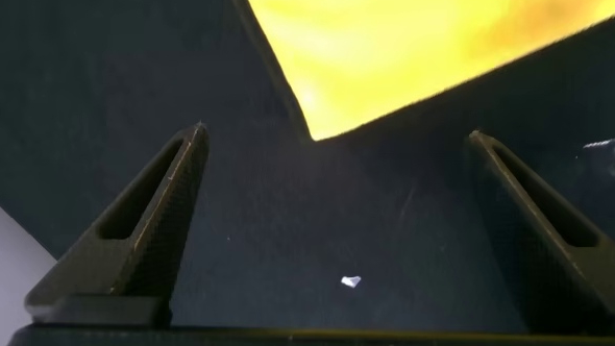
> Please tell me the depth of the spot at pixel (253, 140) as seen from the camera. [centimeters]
23.9
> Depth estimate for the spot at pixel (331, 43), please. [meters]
0.203
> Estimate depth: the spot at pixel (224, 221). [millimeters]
271
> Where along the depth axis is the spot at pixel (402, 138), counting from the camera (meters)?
0.220
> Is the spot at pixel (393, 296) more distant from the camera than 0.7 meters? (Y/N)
N
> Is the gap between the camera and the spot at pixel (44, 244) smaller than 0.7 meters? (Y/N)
Y
